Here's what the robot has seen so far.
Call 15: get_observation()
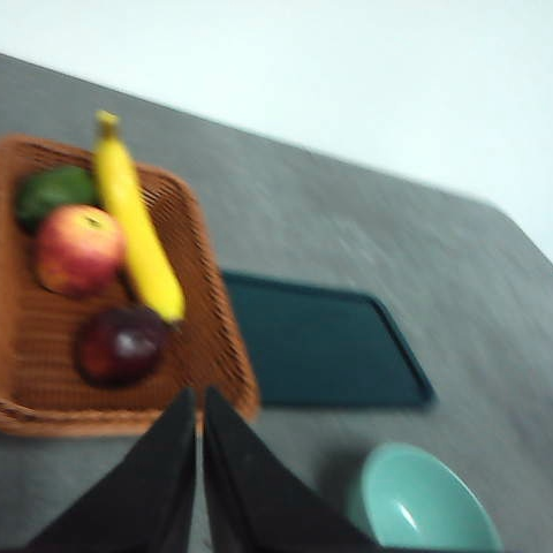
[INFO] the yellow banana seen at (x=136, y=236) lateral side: Left.
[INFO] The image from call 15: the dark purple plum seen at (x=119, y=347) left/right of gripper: Left.
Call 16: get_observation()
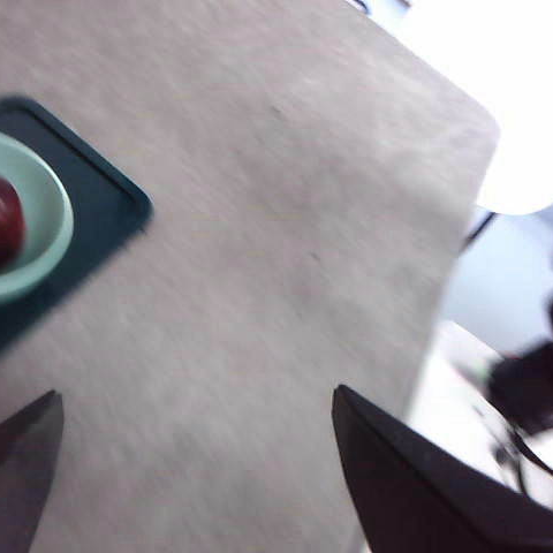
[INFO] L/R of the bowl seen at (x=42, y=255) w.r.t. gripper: Left.
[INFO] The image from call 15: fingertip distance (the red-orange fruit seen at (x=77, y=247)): 28.7 cm.
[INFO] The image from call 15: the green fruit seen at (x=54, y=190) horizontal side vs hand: Left.
